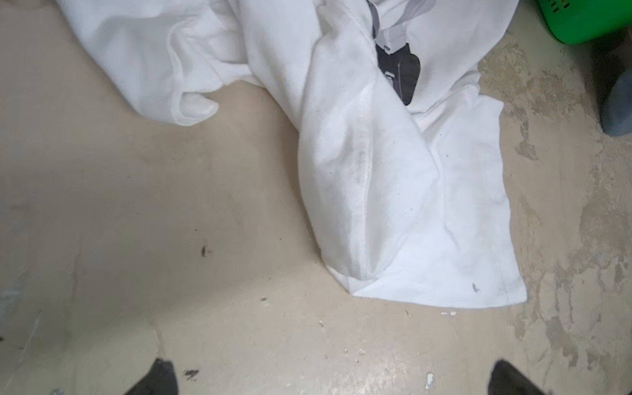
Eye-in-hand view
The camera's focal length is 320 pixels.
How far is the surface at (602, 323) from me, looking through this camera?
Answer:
roughly 0.315 metres
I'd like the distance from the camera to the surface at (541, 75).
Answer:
roughly 0.364 metres
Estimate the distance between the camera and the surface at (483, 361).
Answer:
roughly 0.260 metres
